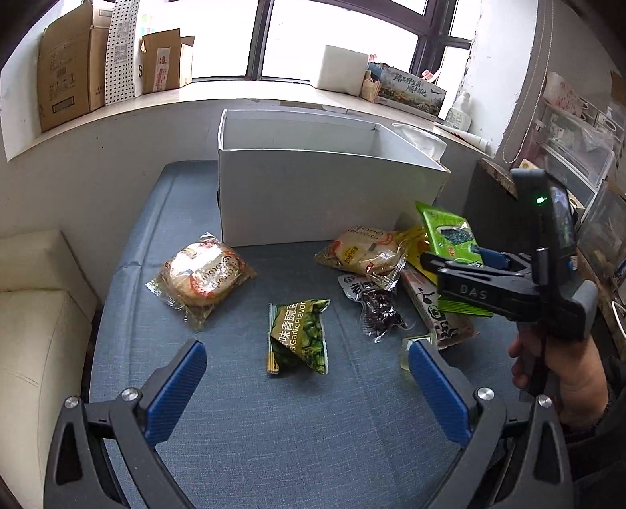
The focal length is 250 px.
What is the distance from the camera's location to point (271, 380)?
0.590 ft

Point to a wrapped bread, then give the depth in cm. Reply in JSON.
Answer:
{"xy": [204, 273], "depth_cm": 22.2}

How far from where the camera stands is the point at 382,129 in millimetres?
413

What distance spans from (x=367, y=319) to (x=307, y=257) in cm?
10.4

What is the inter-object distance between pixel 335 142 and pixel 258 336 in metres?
0.37

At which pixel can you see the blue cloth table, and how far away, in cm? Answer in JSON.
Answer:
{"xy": [242, 433], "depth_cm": 14.2}

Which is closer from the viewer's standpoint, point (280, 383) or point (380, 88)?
point (280, 383)

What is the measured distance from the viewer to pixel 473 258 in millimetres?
230

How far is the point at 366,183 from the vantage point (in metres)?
0.27

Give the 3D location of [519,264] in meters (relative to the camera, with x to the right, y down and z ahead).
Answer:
(0.204, 0.006, 0.178)

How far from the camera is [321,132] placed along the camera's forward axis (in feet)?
1.33

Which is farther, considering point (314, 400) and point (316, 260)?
point (316, 260)

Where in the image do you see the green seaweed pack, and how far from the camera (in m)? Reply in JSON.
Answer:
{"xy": [448, 233], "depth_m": 0.250}

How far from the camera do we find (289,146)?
0.41 m

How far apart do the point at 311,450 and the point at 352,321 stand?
0.13m

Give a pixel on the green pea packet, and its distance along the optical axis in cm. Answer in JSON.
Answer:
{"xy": [300, 337], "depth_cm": 18.3}

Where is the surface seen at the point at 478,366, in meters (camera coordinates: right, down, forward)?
(0.193, 0.126, 0.214)

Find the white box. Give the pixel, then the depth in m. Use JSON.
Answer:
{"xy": [314, 201], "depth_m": 0.269}

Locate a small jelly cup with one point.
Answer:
[405, 358]

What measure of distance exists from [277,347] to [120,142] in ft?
1.69

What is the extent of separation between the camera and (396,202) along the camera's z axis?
303mm

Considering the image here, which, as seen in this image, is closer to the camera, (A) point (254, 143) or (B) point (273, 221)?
(B) point (273, 221)

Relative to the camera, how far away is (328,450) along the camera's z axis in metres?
0.14
